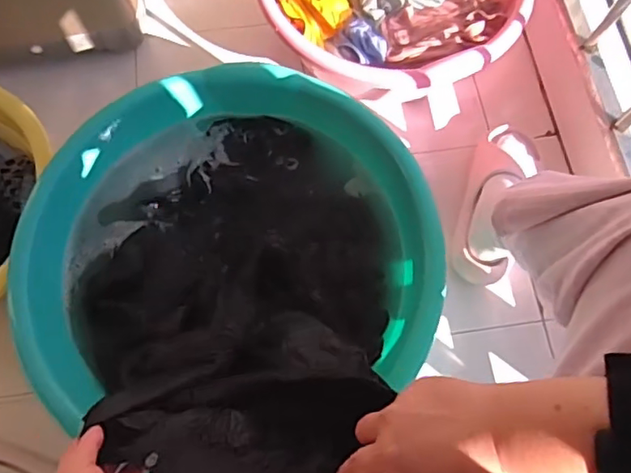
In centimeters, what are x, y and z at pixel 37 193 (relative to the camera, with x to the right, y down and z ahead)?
(-35.9, -5.7, 73.1)

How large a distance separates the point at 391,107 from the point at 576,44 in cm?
30.4

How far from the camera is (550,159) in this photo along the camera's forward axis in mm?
962

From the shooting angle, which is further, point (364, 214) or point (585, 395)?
point (364, 214)

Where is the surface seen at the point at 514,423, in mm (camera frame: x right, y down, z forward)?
(125, 116, 373)

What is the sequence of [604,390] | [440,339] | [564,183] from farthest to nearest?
1. [440,339]
2. [564,183]
3. [604,390]

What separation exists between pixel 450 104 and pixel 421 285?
0.40 metres

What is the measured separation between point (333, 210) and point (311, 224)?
37mm

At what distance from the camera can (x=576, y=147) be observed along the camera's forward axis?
2.952 feet

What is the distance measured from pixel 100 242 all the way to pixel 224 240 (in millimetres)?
171

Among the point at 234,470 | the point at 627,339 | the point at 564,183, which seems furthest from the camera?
the point at 564,183

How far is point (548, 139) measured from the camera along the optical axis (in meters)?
0.96

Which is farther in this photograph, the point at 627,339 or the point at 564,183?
the point at 564,183

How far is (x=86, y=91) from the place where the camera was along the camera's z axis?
101.4cm

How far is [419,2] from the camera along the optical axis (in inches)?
33.19

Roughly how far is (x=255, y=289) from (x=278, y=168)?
0.619 ft

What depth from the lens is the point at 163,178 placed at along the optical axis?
2.636 feet

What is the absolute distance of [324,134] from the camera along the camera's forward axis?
821mm

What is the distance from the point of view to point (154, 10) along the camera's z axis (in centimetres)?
102.0

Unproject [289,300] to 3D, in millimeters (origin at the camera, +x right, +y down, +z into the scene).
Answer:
(-34, 80, 737)

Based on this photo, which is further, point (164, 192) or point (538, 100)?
point (538, 100)

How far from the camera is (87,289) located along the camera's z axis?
0.77 m

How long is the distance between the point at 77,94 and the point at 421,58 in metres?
0.62
